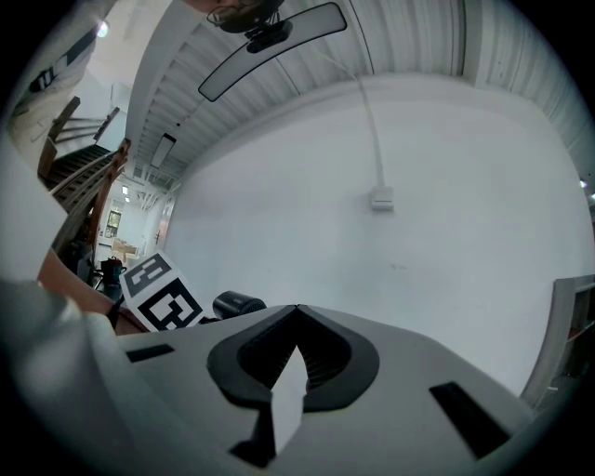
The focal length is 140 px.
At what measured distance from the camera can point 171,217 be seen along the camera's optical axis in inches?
75.09

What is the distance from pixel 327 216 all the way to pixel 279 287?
421 mm

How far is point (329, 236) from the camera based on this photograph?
0.605 metres

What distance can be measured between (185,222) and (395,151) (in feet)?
6.896

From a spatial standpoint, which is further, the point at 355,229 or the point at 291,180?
the point at 291,180

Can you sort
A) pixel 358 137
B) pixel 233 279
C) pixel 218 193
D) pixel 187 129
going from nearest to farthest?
pixel 358 137 → pixel 233 279 → pixel 218 193 → pixel 187 129

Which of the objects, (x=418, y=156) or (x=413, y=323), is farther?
(x=418, y=156)

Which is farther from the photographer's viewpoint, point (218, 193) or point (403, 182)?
point (218, 193)

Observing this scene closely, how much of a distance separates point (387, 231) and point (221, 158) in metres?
1.702

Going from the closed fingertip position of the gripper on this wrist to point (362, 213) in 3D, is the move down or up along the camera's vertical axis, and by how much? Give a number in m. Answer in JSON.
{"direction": "up", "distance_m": 0.147}

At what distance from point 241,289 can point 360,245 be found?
71.2 cm

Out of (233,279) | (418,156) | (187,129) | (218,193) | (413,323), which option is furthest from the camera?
(187,129)

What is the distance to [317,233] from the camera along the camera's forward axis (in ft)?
2.085

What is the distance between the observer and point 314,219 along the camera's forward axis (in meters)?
0.657

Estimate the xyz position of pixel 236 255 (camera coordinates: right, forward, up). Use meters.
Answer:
(-0.398, 0.872, -0.129)

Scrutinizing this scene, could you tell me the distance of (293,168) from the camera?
0.788 metres

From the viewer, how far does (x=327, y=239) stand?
1.989 feet

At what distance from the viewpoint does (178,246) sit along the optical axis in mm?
1471

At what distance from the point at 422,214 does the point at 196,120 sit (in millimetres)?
2397

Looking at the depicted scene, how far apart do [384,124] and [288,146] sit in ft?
1.987

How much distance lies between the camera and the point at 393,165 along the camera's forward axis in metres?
0.520

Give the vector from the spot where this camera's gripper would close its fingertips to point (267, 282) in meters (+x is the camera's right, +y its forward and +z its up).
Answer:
(-0.152, 0.606, -0.194)

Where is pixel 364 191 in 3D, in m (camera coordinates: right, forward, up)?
(0.298, 0.567, 0.193)

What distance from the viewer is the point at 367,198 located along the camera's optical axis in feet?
1.824

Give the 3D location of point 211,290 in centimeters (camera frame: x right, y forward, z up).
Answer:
(-66.2, 94.4, -42.5)

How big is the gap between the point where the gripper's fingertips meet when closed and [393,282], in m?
0.514

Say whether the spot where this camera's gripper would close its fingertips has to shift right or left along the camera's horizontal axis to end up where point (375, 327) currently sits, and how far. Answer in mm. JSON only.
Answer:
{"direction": "right", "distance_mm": 53}
